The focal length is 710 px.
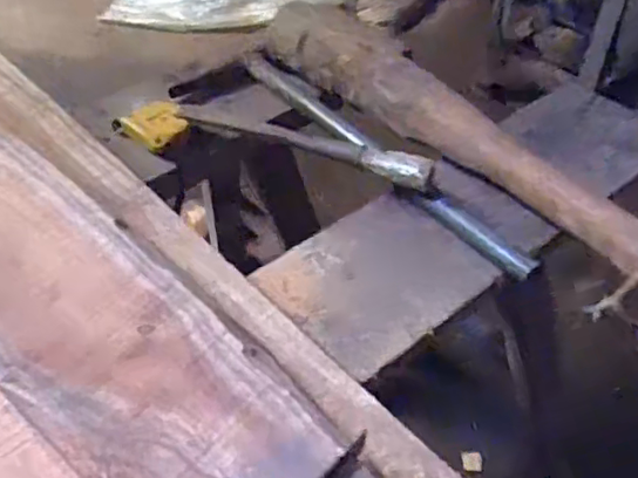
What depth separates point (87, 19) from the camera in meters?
2.027

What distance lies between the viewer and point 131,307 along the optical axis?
0.468m

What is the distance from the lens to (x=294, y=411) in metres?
0.414

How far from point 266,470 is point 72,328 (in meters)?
0.162

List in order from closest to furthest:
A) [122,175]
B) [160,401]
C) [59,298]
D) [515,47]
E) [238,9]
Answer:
[160,401] → [59,298] → [122,175] → [515,47] → [238,9]

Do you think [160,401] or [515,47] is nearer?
[160,401]

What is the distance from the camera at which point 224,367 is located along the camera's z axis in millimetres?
438

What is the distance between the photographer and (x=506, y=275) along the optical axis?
1.805 feet

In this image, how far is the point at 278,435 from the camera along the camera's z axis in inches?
16.02

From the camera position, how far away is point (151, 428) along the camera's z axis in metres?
0.414

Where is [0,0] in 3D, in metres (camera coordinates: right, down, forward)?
(-0.963, -0.722, 2.149)

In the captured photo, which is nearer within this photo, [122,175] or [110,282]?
[110,282]

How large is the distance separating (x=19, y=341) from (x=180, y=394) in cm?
11.3

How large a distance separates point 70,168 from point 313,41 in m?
0.284

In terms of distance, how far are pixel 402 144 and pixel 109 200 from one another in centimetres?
27.8

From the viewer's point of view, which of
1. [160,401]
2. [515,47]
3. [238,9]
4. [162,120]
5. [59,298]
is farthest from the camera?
[238,9]

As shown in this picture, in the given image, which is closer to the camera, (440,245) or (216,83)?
(440,245)

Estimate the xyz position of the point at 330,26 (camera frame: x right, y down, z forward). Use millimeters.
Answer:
(11, -215, 719)

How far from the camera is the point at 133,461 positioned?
0.400 m

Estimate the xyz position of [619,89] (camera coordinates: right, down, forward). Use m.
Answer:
(0.549, -0.273, 1.297)

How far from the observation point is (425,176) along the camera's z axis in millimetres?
592

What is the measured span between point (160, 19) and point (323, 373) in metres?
1.514

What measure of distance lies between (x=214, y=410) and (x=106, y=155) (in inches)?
11.86
